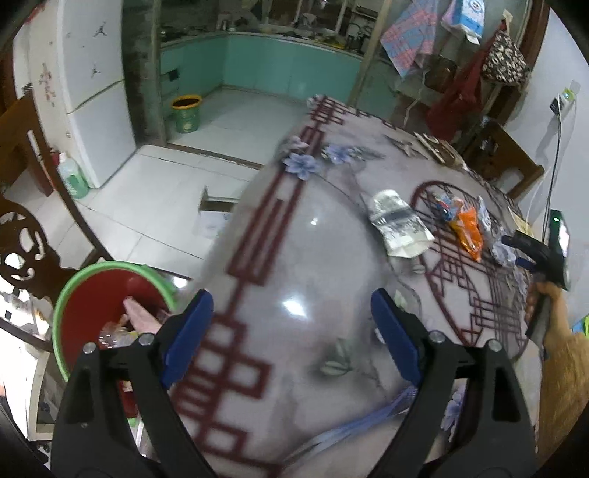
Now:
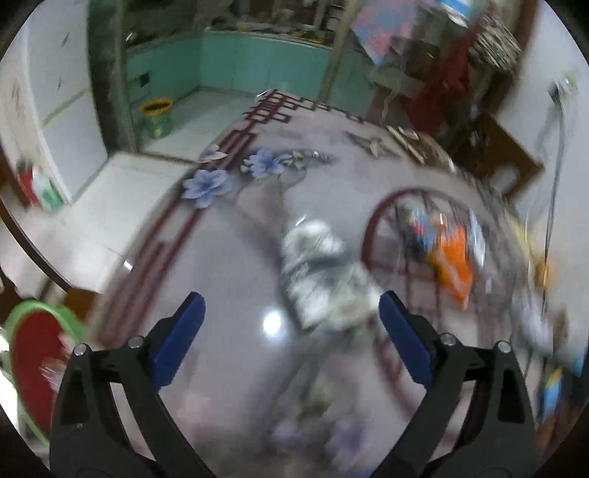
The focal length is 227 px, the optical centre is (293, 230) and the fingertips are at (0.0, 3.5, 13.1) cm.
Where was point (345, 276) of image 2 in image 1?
[411, 222]
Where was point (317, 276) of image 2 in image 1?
[393, 222]
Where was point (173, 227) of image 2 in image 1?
[286, 190]
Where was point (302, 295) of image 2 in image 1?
[388, 231]
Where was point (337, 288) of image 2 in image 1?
[406, 229]
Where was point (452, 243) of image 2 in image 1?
[468, 215]
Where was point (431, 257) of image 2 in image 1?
[453, 224]
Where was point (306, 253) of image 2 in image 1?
[386, 207]
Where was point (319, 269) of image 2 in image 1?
[395, 217]
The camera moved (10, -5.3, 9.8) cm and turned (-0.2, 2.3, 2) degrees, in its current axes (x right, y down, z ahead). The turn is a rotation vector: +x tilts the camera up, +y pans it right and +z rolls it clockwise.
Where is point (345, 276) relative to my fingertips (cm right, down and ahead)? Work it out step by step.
In image 1: (411, 222)
Lens distortion: significant, but it mostly cancels in the depth
Corrected for the turn = (411, 222) rotated by (0.2, -2.3, -2) degrees = (399, 217)
Shift in y = 217 − 276 = -59 px
Pixels from centre = 217 − 230 = -13 px
Depth = (focal length × move down − pixels from centre × move ahead) / shift = (227 × (-5.3) − (-13) × 9.8) / (-59) = (-1203.1 − (-127.4)) / (-59) = -1075.7 / (-59) = 18.2 cm
Right of the camera ≈ 4.3 cm
Down from the camera ≈ 3.8 cm
Offset = (right, down, depth) − fingertips = (4.3, 3.8, 18.2) − (0.0, 3.5, 13.1) = (4.3, 0.3, 5.1) cm
Between the fingers? no
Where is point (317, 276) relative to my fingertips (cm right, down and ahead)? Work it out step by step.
In image 1: (393, 222)
Lens distortion: too large to triangulate
Depth ≈ 18.6 cm
Right of the camera = (x − centre x) × depth / focal length = (317 − 293) × 18.6 / 227 = 2.0 cm
Down from the camera = (y − centre y) × depth / focal length = (276 − 230) × 18.6 / 227 = 3.8 cm
Offset = (right, down, depth) − fingertips = (2.0, 3.8, 18.6) − (0.0, 3.5, 13.1) = (2.0, 0.3, 5.5) cm
Between the fingers? no
